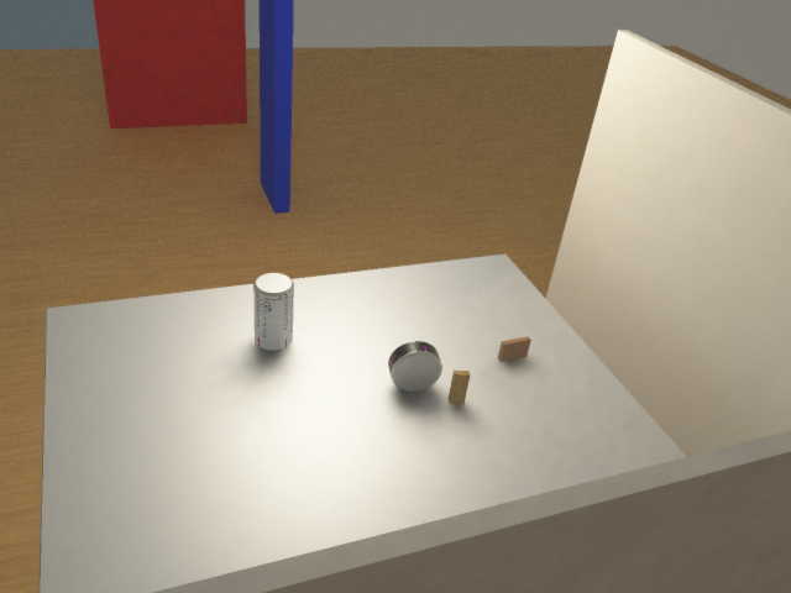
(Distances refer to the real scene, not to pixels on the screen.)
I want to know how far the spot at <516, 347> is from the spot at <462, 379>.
166 millimeters
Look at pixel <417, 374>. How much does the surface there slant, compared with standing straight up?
0°
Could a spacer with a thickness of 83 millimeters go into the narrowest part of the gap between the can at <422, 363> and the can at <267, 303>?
yes
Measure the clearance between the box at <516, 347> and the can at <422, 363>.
132 millimeters
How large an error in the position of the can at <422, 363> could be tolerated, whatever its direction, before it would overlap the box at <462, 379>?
23 millimeters
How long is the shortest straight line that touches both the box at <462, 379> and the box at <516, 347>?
126 millimeters
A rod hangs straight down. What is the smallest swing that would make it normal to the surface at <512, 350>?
89°
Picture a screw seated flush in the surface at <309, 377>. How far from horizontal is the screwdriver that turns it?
90°
